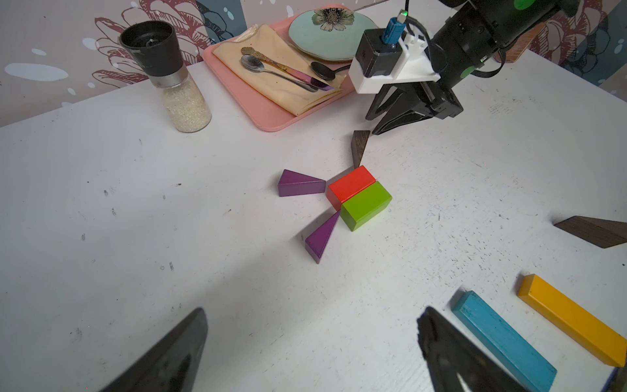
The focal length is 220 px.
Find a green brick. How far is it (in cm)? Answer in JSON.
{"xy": [373, 199], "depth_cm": 27.9}
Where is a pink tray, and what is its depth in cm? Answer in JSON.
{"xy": [271, 117], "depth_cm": 37.9}
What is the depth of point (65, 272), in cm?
25.6
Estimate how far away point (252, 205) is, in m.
0.304
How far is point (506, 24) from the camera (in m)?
0.204
